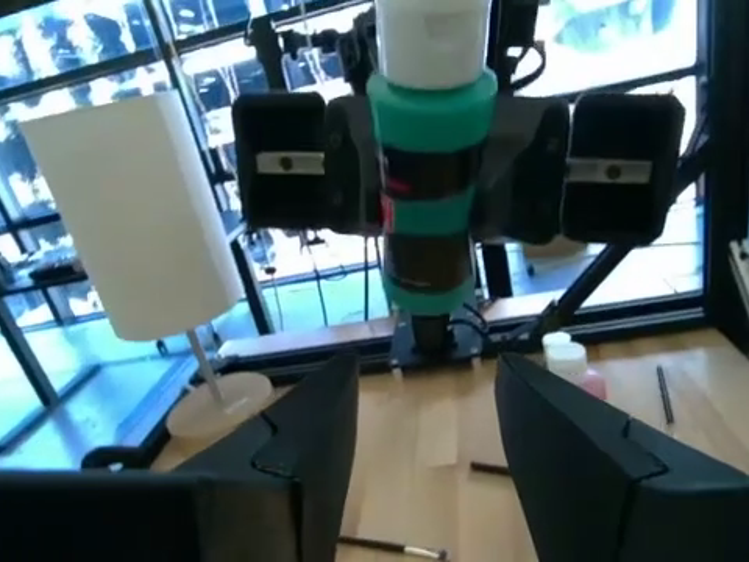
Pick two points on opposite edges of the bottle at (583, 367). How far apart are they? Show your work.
Real size ~ 4.6 cm
Edge pixels: (549, 348), (605, 380)
Size in the image = sqrt((605 - 549)**2 + (380 - 348)**2) = 64 px
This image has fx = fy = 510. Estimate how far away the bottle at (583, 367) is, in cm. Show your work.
Distance from the camera = focal length * real size / size in the image = 510 * 4.6 / 64 = 36.7 cm
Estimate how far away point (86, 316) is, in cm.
378.6
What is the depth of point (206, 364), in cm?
65.0
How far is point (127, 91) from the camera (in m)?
3.081
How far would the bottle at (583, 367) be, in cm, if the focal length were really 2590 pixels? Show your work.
Distance from the camera = focal length * real size / size in the image = 2590 * 4.6 / 64 = 186.2 cm
